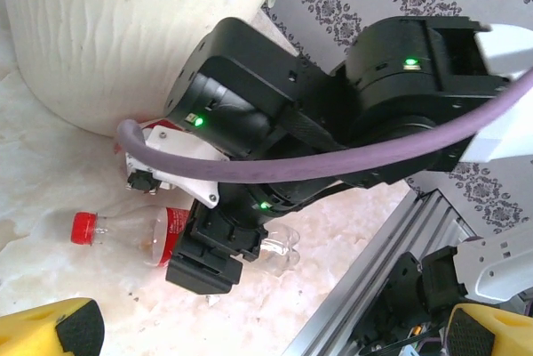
The red cap at [85, 221] sits toward which compass direction, east or west, if this photo was taken with the camera level and looking south? east
Does dragging the red cap at [85, 221] leftward take it away from the middle of the image? yes
